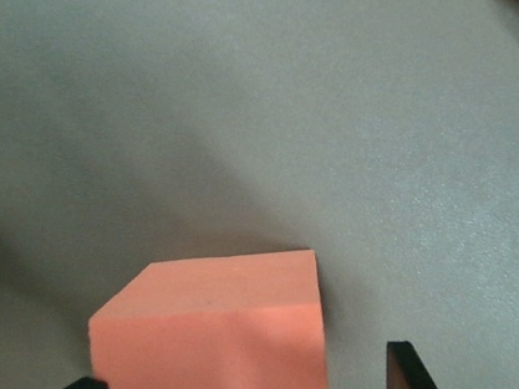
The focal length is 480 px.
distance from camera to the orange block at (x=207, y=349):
0.12 m
